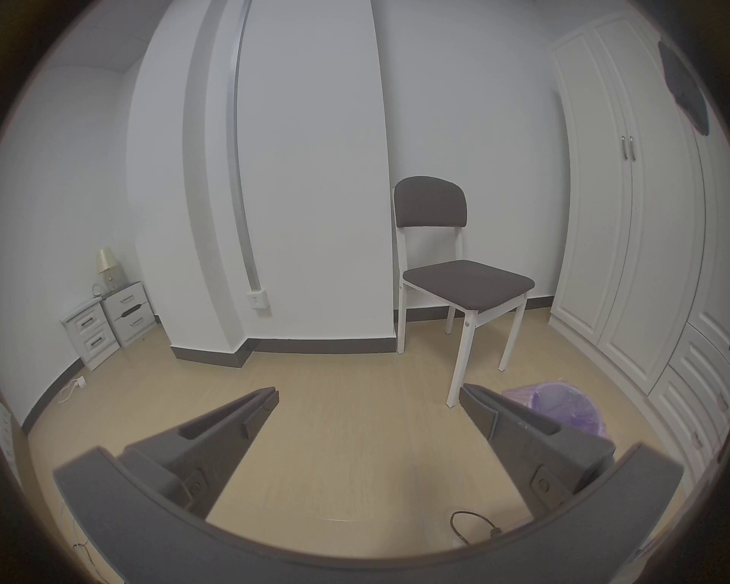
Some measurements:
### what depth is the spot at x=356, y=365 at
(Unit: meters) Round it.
0.90 meters

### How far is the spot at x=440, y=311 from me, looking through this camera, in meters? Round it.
1.19 meters

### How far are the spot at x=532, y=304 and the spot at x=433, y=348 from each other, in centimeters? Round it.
93 centimeters

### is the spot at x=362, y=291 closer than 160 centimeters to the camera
yes

